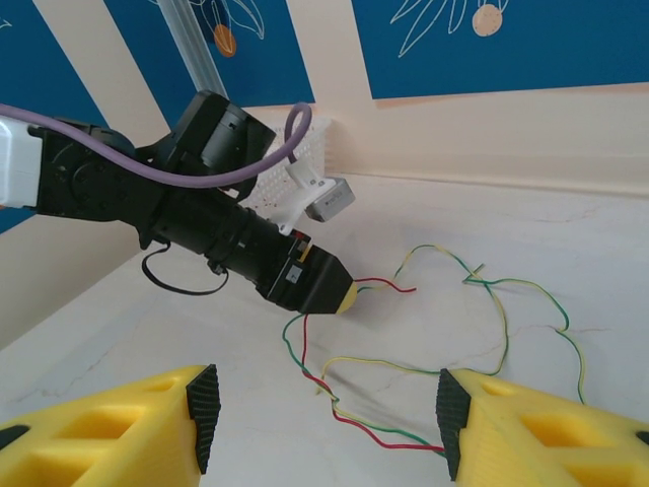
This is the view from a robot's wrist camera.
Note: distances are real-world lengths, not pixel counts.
The Euclidean distance from point (262, 49) to point (102, 42) measures 27.8 cm.
The distance between the camera and point (262, 49) comes out to 72.2 cm.
Point (467, 62) appears at a camera distance of 52.1 cm.
By my estimate, point (606, 417) is 6.9 cm from the camera.
The estimated depth of point (545, 350) from the camera is 34.8 cm.
